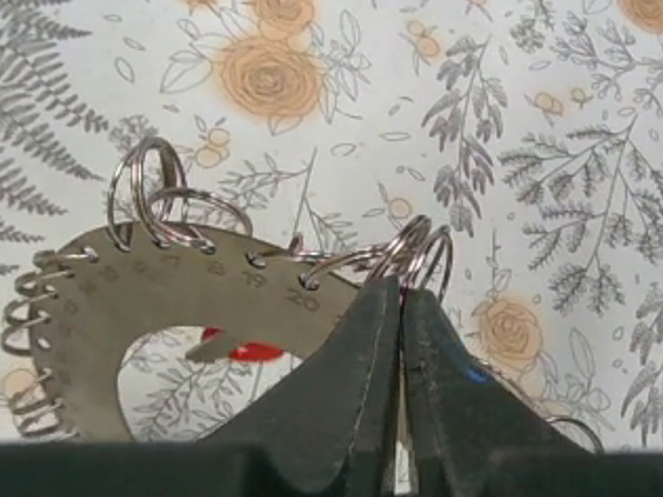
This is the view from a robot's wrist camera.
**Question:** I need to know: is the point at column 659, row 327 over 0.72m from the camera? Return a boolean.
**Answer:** false

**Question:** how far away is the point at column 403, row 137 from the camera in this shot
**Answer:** 0.345m

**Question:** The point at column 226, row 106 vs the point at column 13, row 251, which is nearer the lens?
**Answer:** the point at column 13, row 251

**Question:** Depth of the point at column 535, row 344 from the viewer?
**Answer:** 0.314m

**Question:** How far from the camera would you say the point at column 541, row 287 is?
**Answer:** 0.327m

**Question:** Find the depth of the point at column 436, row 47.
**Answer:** 0.373m

